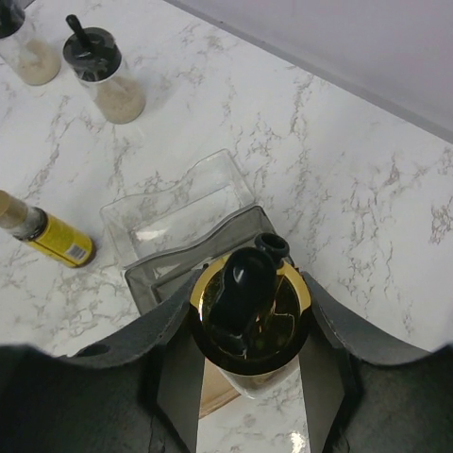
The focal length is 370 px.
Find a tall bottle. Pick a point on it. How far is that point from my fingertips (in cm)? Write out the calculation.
Where the fingertips would meet: pixel (251, 279), depth: about 14.9 cm
Tall bottle: pixel (29, 224), depth: about 34.5 cm
Forward = object depth - fingertip depth = 34.5 - 14.9 = 19.6 cm
Right of the fingertips: about -21.2 cm
Down from the fingertips: about -2.4 cm
Straight-line distance = sqrt(forward^2 + right^2 + down^2) = sqrt(19.6^2 + (-21.2)^2 + (-2.4)^2) = 29.0 cm
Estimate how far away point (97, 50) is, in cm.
42.6
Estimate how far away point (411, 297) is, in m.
0.419
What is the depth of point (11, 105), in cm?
54.6
